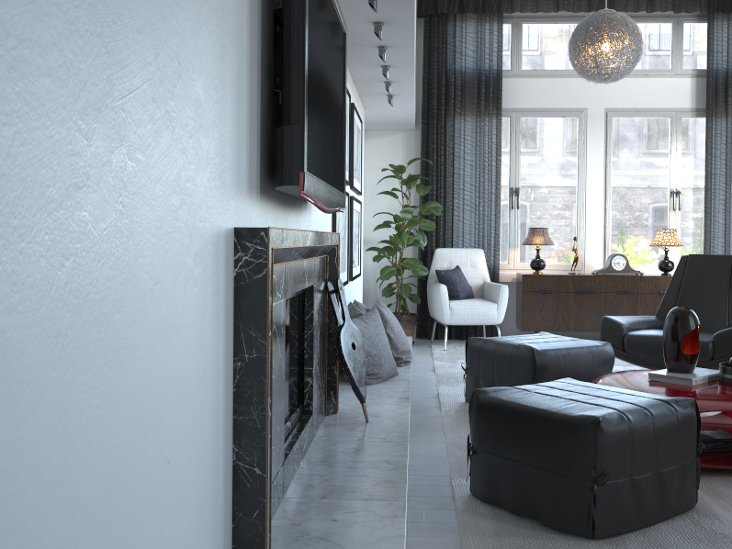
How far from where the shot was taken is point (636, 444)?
2496 millimetres

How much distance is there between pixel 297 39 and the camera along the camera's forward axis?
6.71 feet

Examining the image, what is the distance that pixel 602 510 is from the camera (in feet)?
7.99

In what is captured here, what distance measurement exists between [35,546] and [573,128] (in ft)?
22.9

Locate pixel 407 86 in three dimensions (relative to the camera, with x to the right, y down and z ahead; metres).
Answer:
(0.27, -1.22, 5.26)

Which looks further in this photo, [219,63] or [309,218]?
[309,218]

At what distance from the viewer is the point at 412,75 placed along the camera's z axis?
4.90 meters

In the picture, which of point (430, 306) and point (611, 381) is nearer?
point (611, 381)

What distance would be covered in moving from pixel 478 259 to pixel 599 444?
4.73 m

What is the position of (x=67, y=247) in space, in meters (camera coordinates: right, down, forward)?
(-0.35, -0.03, 0.94)

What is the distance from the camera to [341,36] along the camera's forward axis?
9.81ft

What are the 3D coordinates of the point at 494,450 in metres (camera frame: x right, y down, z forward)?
(0.43, 0.58, 2.71)

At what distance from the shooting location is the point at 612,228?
7301 millimetres

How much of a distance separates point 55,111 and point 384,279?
225 inches

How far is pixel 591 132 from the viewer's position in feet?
23.8

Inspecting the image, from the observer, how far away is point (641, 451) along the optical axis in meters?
2.52

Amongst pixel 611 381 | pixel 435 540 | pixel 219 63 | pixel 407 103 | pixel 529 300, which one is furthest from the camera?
pixel 529 300

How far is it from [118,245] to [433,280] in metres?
6.02

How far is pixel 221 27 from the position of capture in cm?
166

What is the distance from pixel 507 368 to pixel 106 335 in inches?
127

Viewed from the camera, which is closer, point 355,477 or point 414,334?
point 355,477

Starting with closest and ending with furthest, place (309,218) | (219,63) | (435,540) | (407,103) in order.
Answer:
1. (219,63)
2. (435,540)
3. (309,218)
4. (407,103)

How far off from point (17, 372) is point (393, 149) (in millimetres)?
6681
